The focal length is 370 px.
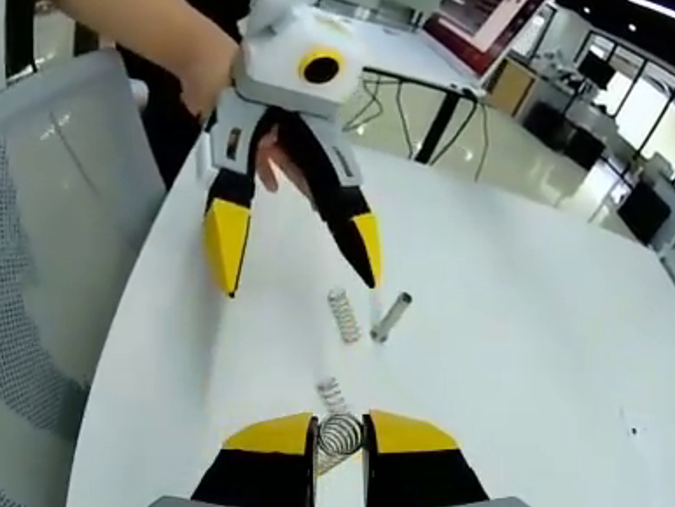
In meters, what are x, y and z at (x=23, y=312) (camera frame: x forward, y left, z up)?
(0.200, 0.234, -0.044)

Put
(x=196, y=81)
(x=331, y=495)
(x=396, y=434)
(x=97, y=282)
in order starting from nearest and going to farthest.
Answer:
(x=396, y=434) < (x=331, y=495) < (x=196, y=81) < (x=97, y=282)

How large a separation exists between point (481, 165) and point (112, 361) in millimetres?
3010

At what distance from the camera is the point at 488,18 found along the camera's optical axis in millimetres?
533

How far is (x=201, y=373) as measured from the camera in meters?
0.25

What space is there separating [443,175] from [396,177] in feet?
0.38

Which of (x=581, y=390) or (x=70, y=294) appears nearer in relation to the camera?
(x=70, y=294)

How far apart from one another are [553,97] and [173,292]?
17.124 feet

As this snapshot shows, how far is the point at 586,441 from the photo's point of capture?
0.992ft

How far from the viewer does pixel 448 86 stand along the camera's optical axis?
1.740 ft

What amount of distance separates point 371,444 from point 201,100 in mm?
258

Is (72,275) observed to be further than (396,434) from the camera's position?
Yes

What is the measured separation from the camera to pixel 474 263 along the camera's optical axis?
461 millimetres

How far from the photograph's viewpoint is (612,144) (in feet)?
13.56

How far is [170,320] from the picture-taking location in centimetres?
27.3

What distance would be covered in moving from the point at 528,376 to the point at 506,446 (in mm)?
98

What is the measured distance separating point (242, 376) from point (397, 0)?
224.34 inches

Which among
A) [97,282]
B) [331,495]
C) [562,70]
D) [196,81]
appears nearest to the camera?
[331,495]

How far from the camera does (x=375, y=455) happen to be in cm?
8.0

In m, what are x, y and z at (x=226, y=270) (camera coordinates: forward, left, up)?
(0.178, 0.055, -0.008)

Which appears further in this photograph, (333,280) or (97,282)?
(333,280)

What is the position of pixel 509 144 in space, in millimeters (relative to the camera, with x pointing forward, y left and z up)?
(3576, -1864, 1180)

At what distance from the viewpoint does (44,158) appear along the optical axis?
8.47 inches
